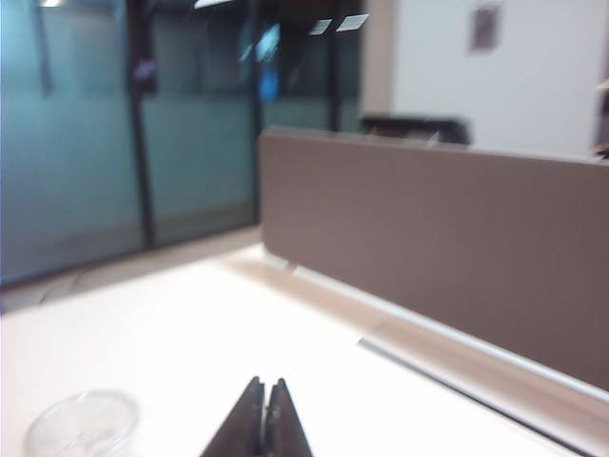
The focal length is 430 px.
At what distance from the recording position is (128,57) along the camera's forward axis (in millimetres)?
2638

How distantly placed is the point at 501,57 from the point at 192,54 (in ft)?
6.69

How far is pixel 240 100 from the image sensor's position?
327.5 cm

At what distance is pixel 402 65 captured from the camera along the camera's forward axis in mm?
3290

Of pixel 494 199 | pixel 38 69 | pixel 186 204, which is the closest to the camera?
pixel 494 199

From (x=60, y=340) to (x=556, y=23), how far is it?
2995 mm

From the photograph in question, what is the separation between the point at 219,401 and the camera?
0.61 meters

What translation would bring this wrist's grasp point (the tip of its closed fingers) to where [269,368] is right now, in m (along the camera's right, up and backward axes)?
(-0.055, -0.188, -0.593)

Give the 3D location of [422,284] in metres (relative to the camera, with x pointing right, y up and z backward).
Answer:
(0.207, -0.105, -0.800)

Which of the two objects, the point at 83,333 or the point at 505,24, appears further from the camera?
the point at 505,24

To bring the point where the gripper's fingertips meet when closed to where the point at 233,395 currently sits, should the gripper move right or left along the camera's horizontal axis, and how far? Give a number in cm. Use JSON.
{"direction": "left", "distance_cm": 10.1}

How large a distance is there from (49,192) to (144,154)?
0.60 meters

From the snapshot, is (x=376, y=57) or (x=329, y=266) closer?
(x=329, y=266)

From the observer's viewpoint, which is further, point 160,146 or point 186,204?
point 186,204

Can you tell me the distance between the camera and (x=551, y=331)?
0.66 m

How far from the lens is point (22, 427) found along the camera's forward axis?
55.3 centimetres

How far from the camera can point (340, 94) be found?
3675 mm

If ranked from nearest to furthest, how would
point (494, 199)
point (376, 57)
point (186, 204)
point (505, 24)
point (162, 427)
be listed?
1. point (162, 427)
2. point (494, 199)
3. point (505, 24)
4. point (186, 204)
5. point (376, 57)

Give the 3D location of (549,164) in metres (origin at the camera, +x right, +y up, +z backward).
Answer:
(0.327, 0.086, -0.594)

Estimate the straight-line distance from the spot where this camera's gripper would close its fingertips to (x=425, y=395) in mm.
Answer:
604

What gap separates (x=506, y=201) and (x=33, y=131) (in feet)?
8.33

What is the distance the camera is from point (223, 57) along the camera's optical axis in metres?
3.08

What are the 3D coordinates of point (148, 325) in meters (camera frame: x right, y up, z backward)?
(-0.302, -0.183, -0.814)

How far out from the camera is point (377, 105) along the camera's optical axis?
3.54 metres

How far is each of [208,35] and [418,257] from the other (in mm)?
2719

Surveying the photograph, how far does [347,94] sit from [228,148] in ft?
3.83

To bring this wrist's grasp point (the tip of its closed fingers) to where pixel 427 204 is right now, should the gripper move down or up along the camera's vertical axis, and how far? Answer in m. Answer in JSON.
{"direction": "up", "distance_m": 0.077}
